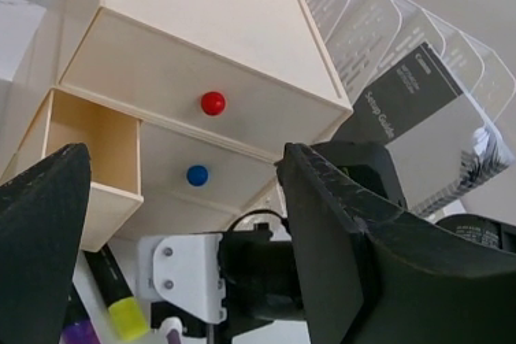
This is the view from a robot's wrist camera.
<question>Would at least one of these be false in the camera view: 'the yellow highlighter seen at (x=125, y=313) is left of the gripper', 'the gripper is right of the yellow highlighter seen at (x=125, y=313)'?</question>
<answer>no</answer>
<question>Were the photo reflected across its vertical midline, where would the yellow highlighter seen at (x=125, y=313) end up, left or right?</question>
<answer>right</answer>
<question>If y increases upward from the bottom of the image, is the y of the yellow highlighter seen at (x=125, y=313) minus the y of the red knob negative or positive?</question>
<answer>negative</answer>
<question>Of the purple highlighter seen at (x=80, y=337) or the red knob, which would a right-moving sweep hit last?</question>
<answer>the red knob</answer>
<question>To shift the view from the purple highlighter seen at (x=80, y=337) toward the red knob, should the camera pan left or right?</question>
<answer>right</answer>
<question>Where would you grab the cream drawer box seen at (x=170, y=25), its right or left side, to pull it in toward the middle of the image?</question>
<answer>right</answer>
